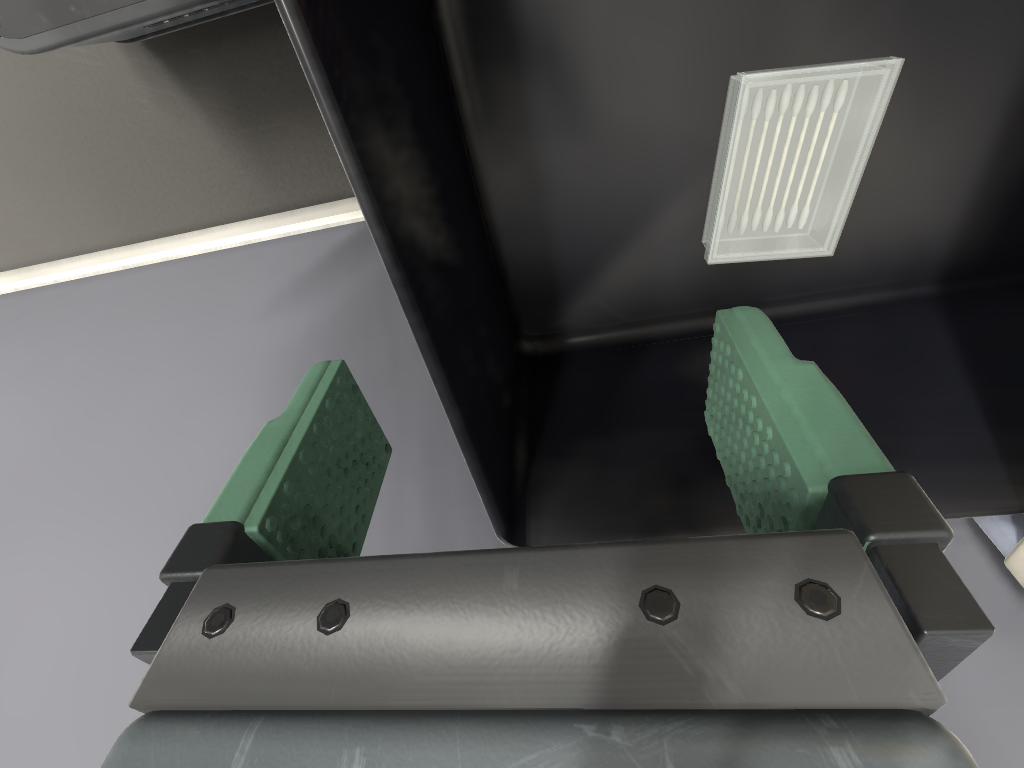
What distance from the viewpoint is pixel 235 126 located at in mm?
800

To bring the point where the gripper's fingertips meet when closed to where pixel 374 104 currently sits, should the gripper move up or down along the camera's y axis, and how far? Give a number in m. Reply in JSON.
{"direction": "up", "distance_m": 0.080}

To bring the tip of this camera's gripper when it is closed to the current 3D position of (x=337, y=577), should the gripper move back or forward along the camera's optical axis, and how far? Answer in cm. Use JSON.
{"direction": "back", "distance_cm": 6.3}

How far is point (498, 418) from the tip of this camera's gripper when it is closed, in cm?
11.3

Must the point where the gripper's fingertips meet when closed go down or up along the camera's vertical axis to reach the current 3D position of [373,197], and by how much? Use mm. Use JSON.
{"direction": "up", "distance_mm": 50}

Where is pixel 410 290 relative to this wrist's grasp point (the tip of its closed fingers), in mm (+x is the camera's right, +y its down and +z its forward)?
(-35, -29, 9)

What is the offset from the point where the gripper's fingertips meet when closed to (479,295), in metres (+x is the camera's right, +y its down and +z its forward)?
(-0.021, -0.046, 0.106)

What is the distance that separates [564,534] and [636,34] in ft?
0.789

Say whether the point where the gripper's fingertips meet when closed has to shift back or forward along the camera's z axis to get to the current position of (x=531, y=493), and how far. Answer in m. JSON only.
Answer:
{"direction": "forward", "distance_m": 0.116}

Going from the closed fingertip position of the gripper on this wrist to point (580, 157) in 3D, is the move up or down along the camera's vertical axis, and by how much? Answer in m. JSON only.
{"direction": "up", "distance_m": 0.126}

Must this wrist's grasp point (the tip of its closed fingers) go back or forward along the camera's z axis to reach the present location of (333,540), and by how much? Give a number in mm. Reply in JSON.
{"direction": "back", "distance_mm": 20}

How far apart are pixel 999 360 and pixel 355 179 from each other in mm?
329

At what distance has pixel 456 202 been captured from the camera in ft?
0.703

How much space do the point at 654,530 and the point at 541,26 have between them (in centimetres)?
24.3

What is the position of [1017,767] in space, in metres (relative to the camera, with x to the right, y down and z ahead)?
(0.177, 0.134, 0.165)

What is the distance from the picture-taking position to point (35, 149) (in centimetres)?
83.7

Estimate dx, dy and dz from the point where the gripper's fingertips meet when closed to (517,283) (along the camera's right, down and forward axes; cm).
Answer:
(-0.1, -6.8, 18.0)

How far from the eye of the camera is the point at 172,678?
62 mm

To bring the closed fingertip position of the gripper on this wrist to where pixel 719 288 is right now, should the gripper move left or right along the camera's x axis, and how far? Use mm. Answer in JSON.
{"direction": "right", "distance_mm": 131}

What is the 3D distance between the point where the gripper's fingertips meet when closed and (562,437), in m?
0.147
